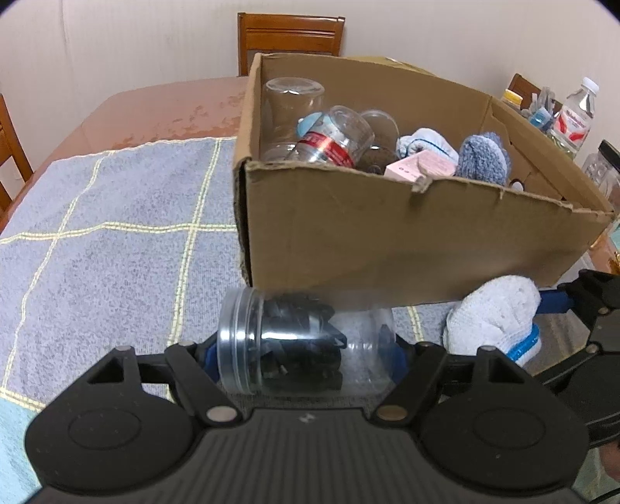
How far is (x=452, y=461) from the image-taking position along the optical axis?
0.131 feet

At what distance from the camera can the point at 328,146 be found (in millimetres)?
188

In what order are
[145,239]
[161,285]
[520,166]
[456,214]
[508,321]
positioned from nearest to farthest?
[456,214] → [508,321] → [161,285] → [145,239] → [520,166]

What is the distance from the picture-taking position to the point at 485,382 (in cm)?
6.9

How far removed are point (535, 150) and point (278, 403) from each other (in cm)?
33.2

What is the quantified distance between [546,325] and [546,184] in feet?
0.47

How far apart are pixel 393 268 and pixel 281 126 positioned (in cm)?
14.7

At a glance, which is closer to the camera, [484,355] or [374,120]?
[484,355]

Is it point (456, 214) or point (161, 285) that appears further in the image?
point (161, 285)

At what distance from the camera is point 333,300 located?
0.13 m

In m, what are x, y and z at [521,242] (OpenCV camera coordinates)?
(0.122, -0.011, 0.131)

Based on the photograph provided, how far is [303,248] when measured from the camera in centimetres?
12.2

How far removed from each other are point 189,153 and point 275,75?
12.3 cm

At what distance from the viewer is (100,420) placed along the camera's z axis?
0.05m

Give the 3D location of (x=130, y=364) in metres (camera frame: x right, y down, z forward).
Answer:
(-0.058, 0.034, 0.077)

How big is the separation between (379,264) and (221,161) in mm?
211

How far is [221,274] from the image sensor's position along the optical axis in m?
0.19

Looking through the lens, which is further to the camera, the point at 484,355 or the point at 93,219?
the point at 93,219

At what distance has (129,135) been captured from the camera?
0.32m

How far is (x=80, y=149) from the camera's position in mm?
296

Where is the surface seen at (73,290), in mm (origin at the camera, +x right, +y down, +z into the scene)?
(-173, 22, 161)

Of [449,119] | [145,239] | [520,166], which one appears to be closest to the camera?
[145,239]

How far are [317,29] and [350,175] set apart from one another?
41.60 inches
